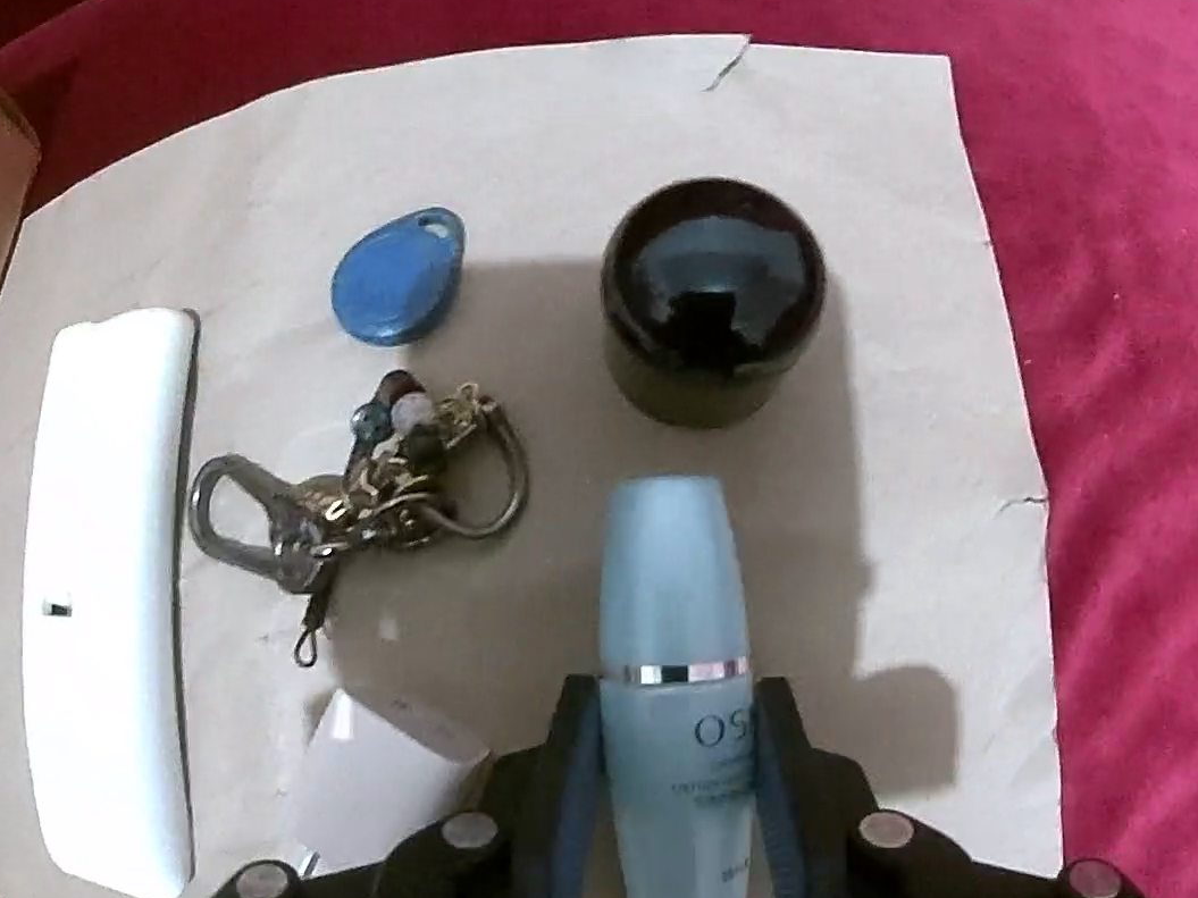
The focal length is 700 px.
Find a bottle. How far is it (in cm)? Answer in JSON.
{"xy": [675, 613], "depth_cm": 10.5}
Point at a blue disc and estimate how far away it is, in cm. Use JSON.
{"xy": [396, 280], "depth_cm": 13.0}
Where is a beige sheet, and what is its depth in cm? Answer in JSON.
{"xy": [889, 480], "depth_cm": 13.3}
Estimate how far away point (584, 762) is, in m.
0.097
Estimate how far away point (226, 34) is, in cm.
15.2
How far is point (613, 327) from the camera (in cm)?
10.8
